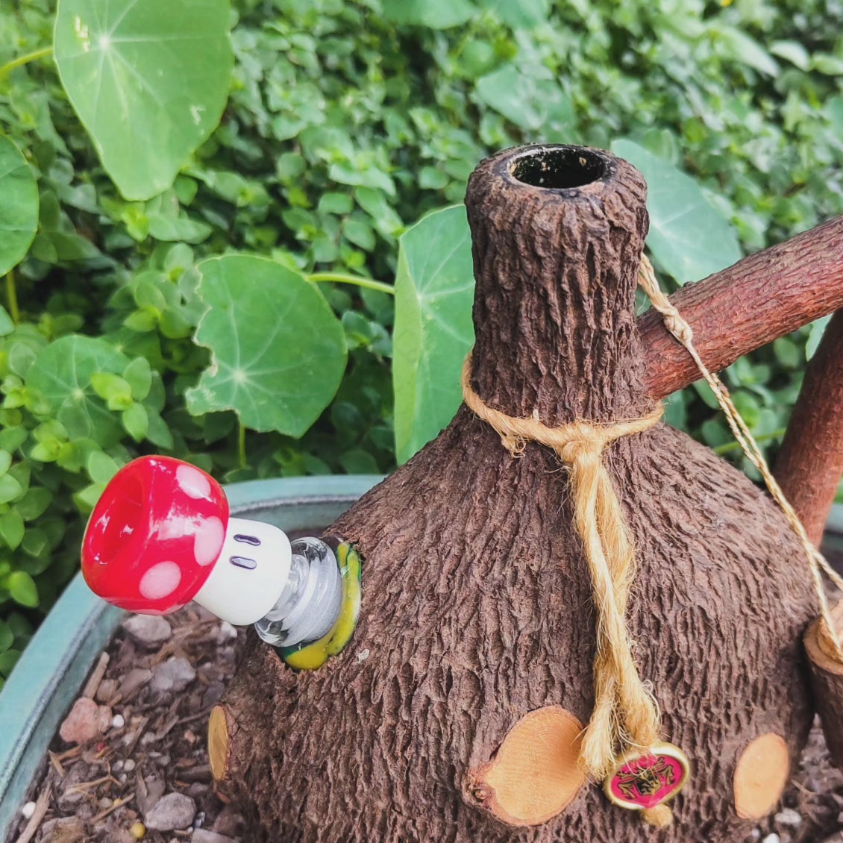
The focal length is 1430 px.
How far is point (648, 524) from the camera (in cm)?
32.2
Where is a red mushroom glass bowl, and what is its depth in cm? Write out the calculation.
Pixel: (180, 546)
Opposite edges: (92, 514), (286, 585)
Apparent size = sqrt((286 - 92)**2 + (585 - 514)**2) = 207 px
Actual size ~ 4.2 cm
Distance = focal length * actual size / apparent size = 1430 * 4.2 / 207 = 29.0 cm
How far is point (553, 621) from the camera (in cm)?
31.6
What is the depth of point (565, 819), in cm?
33.2
